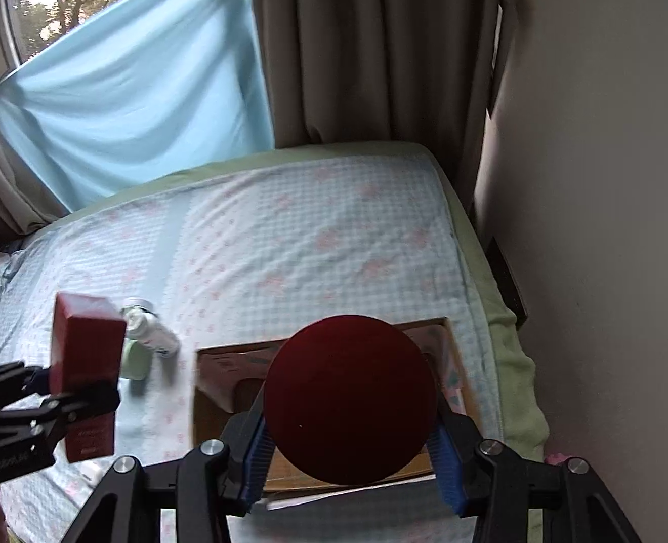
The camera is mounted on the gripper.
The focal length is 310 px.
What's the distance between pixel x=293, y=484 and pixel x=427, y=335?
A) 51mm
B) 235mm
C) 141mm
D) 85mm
B) 235mm
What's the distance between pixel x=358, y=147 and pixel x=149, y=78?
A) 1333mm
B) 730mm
B) 730mm
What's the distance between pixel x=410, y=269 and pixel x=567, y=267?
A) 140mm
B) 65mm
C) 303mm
C) 303mm
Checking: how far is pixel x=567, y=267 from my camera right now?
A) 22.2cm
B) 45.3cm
B) 45.3cm
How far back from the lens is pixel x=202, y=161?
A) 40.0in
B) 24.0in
A) 40.0in
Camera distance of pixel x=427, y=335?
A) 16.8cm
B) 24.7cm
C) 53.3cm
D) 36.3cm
D) 36.3cm
